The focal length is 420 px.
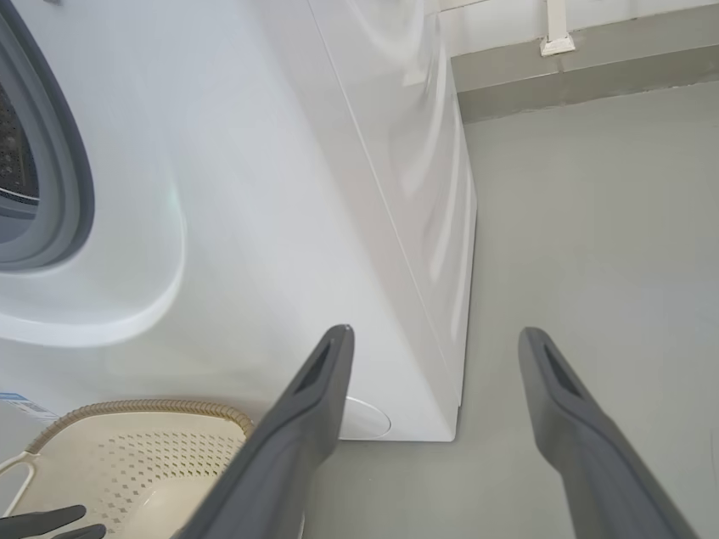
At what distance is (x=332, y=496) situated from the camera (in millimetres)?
434

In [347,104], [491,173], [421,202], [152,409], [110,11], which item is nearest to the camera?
[110,11]

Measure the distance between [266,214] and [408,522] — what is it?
320mm

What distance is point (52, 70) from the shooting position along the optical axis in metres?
0.227

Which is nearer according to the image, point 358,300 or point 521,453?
point 358,300

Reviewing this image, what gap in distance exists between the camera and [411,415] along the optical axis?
37.3 cm

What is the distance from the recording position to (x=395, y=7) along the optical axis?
1.055 ft

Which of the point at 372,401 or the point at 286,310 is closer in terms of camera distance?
the point at 286,310

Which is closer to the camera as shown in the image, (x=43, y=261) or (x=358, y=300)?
(x=358, y=300)

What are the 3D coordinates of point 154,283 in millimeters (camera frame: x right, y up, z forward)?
(-149, -10, 333)

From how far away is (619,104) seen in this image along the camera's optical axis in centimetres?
76.9

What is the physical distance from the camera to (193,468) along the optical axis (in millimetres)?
493

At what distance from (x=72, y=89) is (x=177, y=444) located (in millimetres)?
369

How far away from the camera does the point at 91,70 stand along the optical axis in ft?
0.719

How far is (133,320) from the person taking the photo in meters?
0.372

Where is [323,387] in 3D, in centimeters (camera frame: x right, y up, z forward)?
(-0.7, -2.3, 8.5)

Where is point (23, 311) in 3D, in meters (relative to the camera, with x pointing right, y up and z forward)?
(-0.300, -0.037, 0.416)

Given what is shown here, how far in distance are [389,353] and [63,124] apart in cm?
23.7

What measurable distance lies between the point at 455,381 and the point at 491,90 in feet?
2.248

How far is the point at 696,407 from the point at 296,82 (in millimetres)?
435

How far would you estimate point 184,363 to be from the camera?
38.7 centimetres

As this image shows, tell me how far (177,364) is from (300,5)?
0.313 meters

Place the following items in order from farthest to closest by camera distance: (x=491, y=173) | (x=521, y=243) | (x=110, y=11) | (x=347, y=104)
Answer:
(x=491, y=173), (x=521, y=243), (x=347, y=104), (x=110, y=11)
